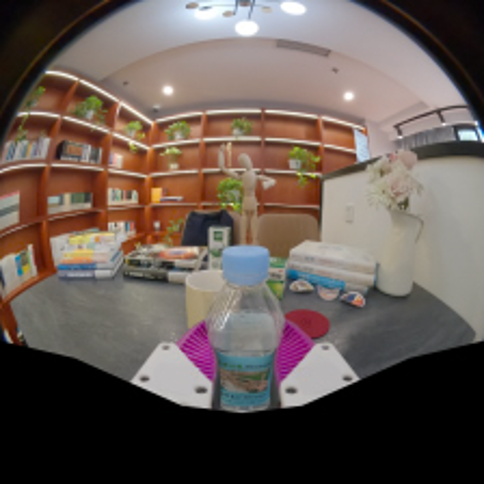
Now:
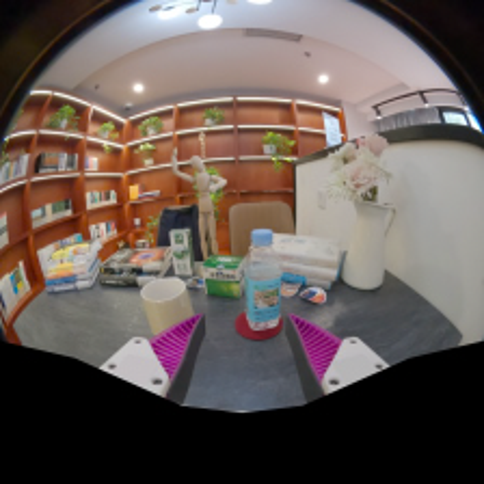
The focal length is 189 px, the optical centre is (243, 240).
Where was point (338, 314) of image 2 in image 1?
[376, 316]
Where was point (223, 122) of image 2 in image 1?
[251, 133]
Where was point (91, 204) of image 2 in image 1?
[112, 201]
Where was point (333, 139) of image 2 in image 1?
[362, 155]
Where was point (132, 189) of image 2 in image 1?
[155, 191]
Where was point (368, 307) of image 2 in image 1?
[401, 311]
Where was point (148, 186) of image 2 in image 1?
[170, 191]
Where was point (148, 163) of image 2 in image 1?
[172, 167]
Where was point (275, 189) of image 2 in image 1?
[298, 204]
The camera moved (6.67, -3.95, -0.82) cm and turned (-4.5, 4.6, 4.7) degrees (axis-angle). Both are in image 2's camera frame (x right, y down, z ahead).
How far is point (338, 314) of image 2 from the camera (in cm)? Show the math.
In image 1: (376, 316)
Lens distortion: too large to triangulate
Estimated depth ≈ 32.5 cm
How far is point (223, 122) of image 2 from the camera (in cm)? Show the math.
In image 1: (251, 133)
Lens distortion: too large to triangulate
Estimated depth ≈ 222.6 cm
